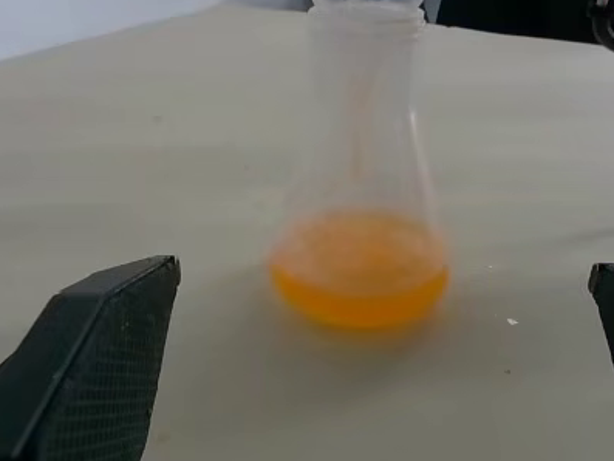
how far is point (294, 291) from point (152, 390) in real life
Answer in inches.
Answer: approx. 7.6 in
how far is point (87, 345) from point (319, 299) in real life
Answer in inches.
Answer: approx. 8.3 in
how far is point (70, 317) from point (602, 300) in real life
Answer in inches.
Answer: approx. 3.1 in
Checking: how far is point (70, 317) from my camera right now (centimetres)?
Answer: approx. 7.2 cm
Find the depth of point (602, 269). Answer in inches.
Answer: approx. 3.8 in
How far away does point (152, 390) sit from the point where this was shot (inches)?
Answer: approx. 3.6 in
